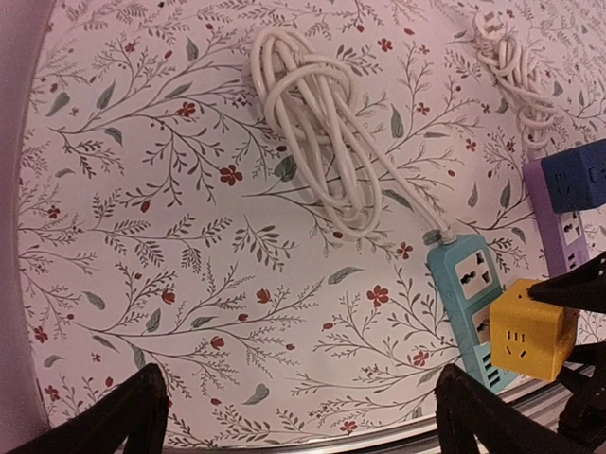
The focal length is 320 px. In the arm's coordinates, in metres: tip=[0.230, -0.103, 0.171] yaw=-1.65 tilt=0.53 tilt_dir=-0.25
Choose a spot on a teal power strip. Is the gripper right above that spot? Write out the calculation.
Teal power strip: at (461, 265)
Going straight down, the gripper lands at: (280, 303)
Error right in the image ≈ 0.150 m
Error up in the image ≈ 0.030 m
Image right, in the arm's axes = (cos(yaw), sin(yaw)) = (cos(-1.65), sin(-1.65)) = (-0.079, -0.997)
Image up, in the arm's axes = (-sin(yaw), cos(yaw)) = (0.997, -0.079)
Move = error right × image right + error up × image up = 0.150 × (-0.079, -0.997) + 0.030 × (0.997, -0.079) = (0.018, -0.152) m
Goal = tip + move = (0.230, -0.103) + (0.018, -0.152) = (0.248, -0.255) m
Length of the move = √(0.018² + (-0.152)²) = 0.153 m
Lined up (within 0.02 m)? 0.153 ≥ 0.02, so no
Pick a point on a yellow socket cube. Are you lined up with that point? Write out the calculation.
Yellow socket cube: at (533, 333)
Going straight down, the gripper lands at: (280, 303)
Error right in the image ≈ 0.173 m
Error up in the image ≈ -0.017 m
Image right, in the arm's axes = (cos(yaw), sin(yaw)) = (cos(-1.65), sin(-1.65)) = (-0.079, -0.997)
Image up, in the arm's axes = (-sin(yaw), cos(yaw)) = (0.997, -0.079)
Move = error right × image right + error up × image up = 0.173 × (-0.079, -0.997) + (-0.017) × (0.997, -0.079) = (-0.031, -0.171) m
Goal = tip + move = (0.230, -0.103) + (-0.031, -0.171) = (0.199, -0.274) m
Length of the move = √((-0.031)² + (-0.171)²) = 0.174 m
Lined up (within 0.02 m)? 0.174 ≥ 0.02, so no
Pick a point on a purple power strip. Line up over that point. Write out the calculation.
Purple power strip: at (562, 234)
Going straight down, the gripper lands at: (280, 303)
Error right in the image ≈ 0.291 m
Error up in the image ≈ 0.056 m
Image right, in the arm's axes = (cos(yaw), sin(yaw)) = (cos(-1.65), sin(-1.65)) = (-0.079, -0.997)
Image up, in the arm's axes = (-sin(yaw), cos(yaw)) = (0.997, -0.079)
Move = error right × image right + error up × image up = 0.291 × (-0.079, -0.997) + 0.056 × (0.997, -0.079) = (0.033, -0.295) m
Goal = tip + move = (0.230, -0.103) + (0.033, -0.295) = (0.263, -0.398) m
Length of the move = √(0.033² + (-0.295)²) = 0.297 m
Lined up to begin with (within 0.02 m)? 0.297 ≥ 0.02, so no
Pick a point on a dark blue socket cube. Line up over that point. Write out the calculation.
Dark blue socket cube: at (575, 172)
Going straight down, the gripper lands at: (280, 303)
Error right in the image ≈ 0.263 m
Error up in the image ≈ 0.110 m
Image right, in the arm's axes = (cos(yaw), sin(yaw)) = (cos(-1.65), sin(-1.65)) = (-0.079, -0.997)
Image up, in the arm's axes = (-sin(yaw), cos(yaw)) = (0.997, -0.079)
Move = error right × image right + error up × image up = 0.263 × (-0.079, -0.997) + 0.110 × (0.997, -0.079) = (0.089, -0.271) m
Goal = tip + move = (0.230, -0.103) + (0.089, -0.271) = (0.319, -0.374) m
Length of the move = √(0.089² + (-0.271)²) = 0.285 m
Lined up to begin with (within 0.02 m)? 0.285 ≥ 0.02, so no
